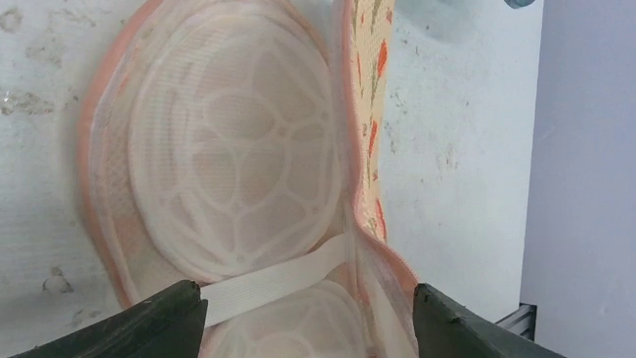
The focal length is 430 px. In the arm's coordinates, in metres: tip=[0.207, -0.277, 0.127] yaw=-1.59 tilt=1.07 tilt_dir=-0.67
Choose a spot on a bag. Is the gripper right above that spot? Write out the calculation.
Bag: at (234, 104)
Going straight down, the gripper lands at: (156, 258)
Error right in the image ≈ 0.047 m
Error up in the image ≈ 0.086 m
Image right, in the arm's axes = (cos(yaw), sin(yaw)) = (cos(-1.59), sin(-1.59)) = (-0.019, -1.000)
Image up, in the arm's axes = (-sin(yaw), cos(yaw)) = (1.000, -0.019)
Move = error right × image right + error up × image up = 0.047 × (-0.019, -1.000) + 0.086 × (1.000, -0.019) = (0.085, -0.049) m
Goal = tip + move = (0.207, -0.277) + (0.085, -0.049) = (0.292, -0.326) m
Length of the move = √(0.085² + (-0.049)²) = 0.098 m
Lined up (within 0.02 m)? 0.098 ≥ 0.02, so no
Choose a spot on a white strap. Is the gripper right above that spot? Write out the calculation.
White strap: at (247, 291)
Going straight down, the gripper lands at: (156, 258)
Error right in the image ≈ 0.056 m
Error up in the image ≈ -0.026 m
Image right, in the arm's axes = (cos(yaw), sin(yaw)) = (cos(-1.59), sin(-1.59)) = (-0.019, -1.000)
Image up, in the arm's axes = (-sin(yaw), cos(yaw)) = (1.000, -0.019)
Move = error right × image right + error up × image up = 0.056 × (-0.019, -1.000) + (-0.026) × (1.000, -0.019) = (-0.027, -0.056) m
Goal = tip + move = (0.207, -0.277) + (-0.027, -0.056) = (0.180, -0.333) m
Length of the move = √((-0.027)² + (-0.056)²) = 0.062 m
Lined up (within 0.02 m)? 0.062 ≥ 0.02, so no
